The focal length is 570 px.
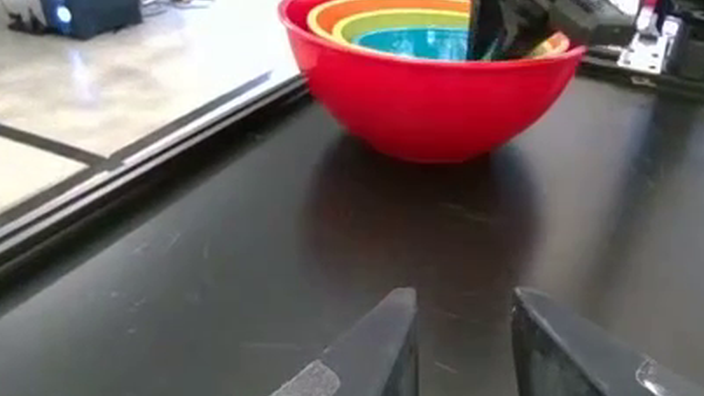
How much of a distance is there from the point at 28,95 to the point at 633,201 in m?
2.43

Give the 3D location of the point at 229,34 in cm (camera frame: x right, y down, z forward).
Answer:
(-65.2, -89.0, 318.8)

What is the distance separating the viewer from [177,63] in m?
2.74

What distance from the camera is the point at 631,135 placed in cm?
54.7

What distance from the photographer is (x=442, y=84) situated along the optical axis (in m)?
0.37

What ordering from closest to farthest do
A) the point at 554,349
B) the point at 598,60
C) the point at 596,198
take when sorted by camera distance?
1. the point at 554,349
2. the point at 596,198
3. the point at 598,60

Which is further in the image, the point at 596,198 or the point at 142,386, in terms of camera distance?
the point at 596,198

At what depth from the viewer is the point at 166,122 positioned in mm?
2164

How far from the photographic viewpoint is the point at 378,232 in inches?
15.31

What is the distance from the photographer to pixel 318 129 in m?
0.52

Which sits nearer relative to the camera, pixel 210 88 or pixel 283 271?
pixel 283 271

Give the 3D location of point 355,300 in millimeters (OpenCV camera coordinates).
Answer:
(3, 60, 331)

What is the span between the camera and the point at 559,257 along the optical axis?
369 mm

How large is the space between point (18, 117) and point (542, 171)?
2.17 m

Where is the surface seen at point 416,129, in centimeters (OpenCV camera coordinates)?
(4.7, -4.8, 39.9)

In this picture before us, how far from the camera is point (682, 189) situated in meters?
0.45

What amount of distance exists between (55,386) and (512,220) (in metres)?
0.30

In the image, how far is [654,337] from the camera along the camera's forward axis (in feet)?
1.00

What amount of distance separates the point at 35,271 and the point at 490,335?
0.873 ft

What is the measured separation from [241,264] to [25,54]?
2841 mm

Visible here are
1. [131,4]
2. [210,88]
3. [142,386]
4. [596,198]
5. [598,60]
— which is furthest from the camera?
[131,4]

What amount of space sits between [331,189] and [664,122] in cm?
38.8
